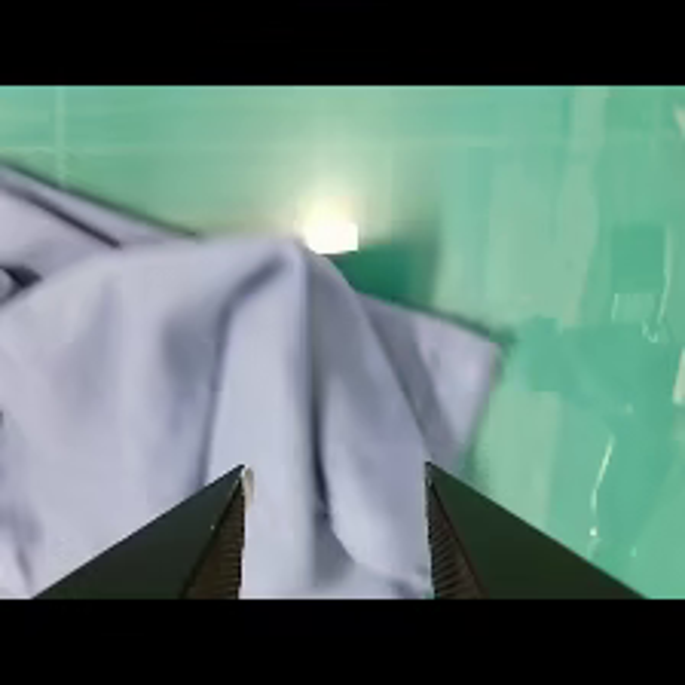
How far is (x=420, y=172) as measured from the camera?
0.306 metres

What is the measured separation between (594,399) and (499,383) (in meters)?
0.039

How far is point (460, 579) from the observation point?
0.431 ft

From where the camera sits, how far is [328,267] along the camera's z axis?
0.281 meters

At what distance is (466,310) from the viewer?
1.008 feet

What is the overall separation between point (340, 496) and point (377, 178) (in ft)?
0.464

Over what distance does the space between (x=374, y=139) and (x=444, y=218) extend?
0.048m

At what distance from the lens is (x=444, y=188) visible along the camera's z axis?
0.994ft

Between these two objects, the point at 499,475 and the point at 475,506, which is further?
the point at 499,475

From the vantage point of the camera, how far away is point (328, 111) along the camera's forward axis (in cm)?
31.6

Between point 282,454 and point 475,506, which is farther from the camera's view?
point 282,454

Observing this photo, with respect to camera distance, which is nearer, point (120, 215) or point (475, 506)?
point (475, 506)

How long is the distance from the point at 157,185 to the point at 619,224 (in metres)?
0.215

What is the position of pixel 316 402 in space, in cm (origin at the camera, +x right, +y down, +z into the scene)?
(0.8, 0.9, 28.5)

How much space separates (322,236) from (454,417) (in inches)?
4.04

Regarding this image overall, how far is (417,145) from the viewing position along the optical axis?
0.305 metres

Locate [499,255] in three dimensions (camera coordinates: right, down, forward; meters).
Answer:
(0.086, -0.053, 0.299)

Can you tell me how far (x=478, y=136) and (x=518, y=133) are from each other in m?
0.016

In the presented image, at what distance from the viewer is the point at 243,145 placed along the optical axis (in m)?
0.333

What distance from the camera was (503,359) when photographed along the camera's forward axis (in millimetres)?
305

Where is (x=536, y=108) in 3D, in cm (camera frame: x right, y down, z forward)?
(9.7, -11.0, 28.5)
